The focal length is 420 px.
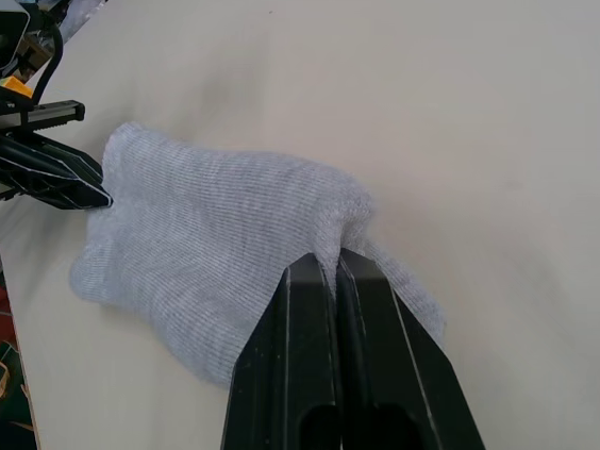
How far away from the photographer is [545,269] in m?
0.122

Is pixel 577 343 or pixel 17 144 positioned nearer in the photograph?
pixel 577 343

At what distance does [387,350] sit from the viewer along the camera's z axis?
64 mm

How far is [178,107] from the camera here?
309 millimetres

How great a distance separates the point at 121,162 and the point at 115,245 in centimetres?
3.8

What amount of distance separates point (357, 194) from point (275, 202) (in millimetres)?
24

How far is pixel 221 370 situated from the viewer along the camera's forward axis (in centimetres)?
12.0

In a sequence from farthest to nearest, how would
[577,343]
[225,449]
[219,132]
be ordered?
[219,132]
[577,343]
[225,449]

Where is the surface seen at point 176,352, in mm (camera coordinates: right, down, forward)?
(-41, 43, 140)

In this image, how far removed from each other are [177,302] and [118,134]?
3.82 inches

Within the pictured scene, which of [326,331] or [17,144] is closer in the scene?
[326,331]

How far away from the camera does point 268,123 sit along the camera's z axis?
23.8 cm

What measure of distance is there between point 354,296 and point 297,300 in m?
0.010

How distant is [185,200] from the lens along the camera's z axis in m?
0.156

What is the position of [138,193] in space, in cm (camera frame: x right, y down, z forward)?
(-7.2, -1.4, 18.6)

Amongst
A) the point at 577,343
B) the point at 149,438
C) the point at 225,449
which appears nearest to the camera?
the point at 225,449

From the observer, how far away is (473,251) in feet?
0.442

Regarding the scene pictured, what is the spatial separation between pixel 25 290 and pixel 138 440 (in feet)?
0.586

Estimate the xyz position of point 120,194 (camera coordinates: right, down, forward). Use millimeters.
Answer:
(-86, -15, 200)

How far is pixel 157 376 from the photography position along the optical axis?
182mm

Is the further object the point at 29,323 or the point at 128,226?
the point at 29,323

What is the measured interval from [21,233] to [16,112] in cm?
15.7

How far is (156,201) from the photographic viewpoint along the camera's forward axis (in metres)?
0.176
